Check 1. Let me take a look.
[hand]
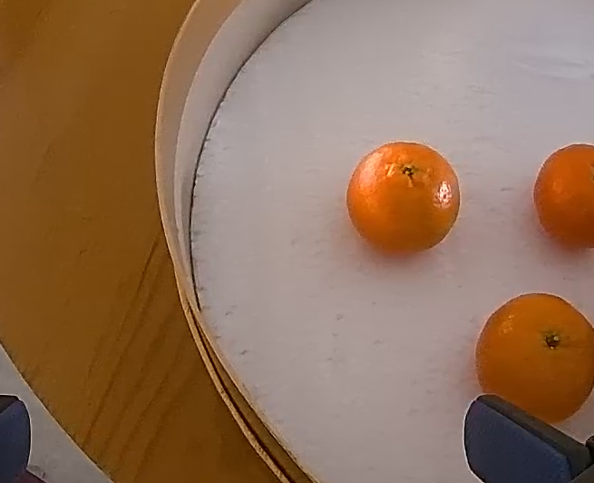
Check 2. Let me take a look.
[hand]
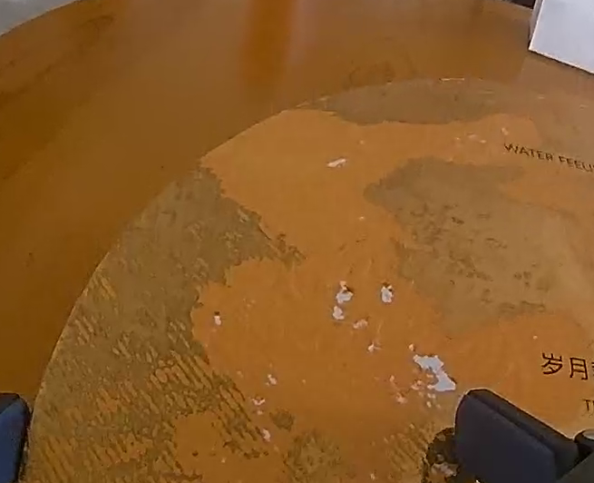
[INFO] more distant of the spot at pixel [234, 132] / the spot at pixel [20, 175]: the spot at pixel [234, 132]
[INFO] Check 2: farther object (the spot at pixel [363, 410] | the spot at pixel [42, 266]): the spot at pixel [42, 266]
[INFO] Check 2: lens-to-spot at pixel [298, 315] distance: 17.3 centimetres
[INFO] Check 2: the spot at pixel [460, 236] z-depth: 20.4 centimetres
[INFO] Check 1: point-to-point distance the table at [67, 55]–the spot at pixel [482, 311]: 27.0 centimetres
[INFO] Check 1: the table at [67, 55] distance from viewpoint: 37.0 centimetres
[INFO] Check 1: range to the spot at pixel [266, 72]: 33.6 centimetres
